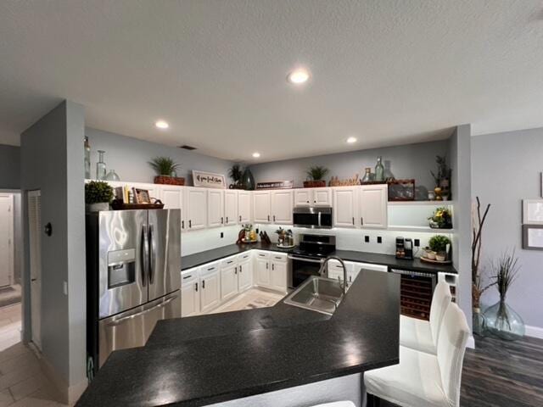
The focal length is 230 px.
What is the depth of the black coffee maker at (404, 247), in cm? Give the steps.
Edges: (403, 237), (403, 259)
Physical size ≈ 34.6 cm
Size in the image = 259 - 237 = 22 px
Depth = focal length × physical size / size in the image = 230 × 34.6 / 22 = 361.7 cm
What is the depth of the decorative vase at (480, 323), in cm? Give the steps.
Edges: (478, 307), (479, 335)
Physical size ≈ 38.5 cm
Size in the image = √((479 - 478)² + (335 - 307)²) = 28 px
Depth = focal length × physical size / size in the image = 230 × 38.5 / 28 = 316.2 cm
